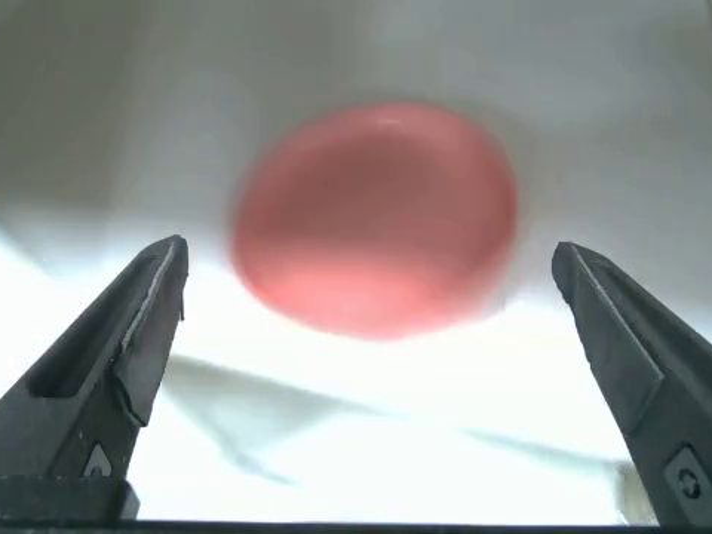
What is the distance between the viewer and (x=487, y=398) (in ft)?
0.849

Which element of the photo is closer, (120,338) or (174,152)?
(120,338)

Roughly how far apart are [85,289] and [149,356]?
26.7cm

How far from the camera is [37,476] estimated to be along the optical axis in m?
0.059

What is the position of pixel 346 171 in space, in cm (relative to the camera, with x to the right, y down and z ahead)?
(-0.6, -6.3, 32.1)

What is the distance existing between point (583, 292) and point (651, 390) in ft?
0.101

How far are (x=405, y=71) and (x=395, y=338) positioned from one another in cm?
25.6

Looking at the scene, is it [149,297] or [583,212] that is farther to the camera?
[583,212]

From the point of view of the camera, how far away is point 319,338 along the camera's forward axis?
283 mm

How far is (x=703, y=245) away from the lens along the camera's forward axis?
0.300 meters

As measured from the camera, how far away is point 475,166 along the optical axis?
0.306 m

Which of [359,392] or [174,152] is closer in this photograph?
[359,392]

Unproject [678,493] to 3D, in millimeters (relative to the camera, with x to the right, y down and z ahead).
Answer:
(53, 37, 81)

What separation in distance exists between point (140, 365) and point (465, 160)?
0.254m

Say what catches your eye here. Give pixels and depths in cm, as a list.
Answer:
- red plate (376, 215): 30.8 cm

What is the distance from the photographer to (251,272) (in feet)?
0.970

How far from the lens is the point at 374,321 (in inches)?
10.71

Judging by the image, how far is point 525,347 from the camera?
0.272 meters
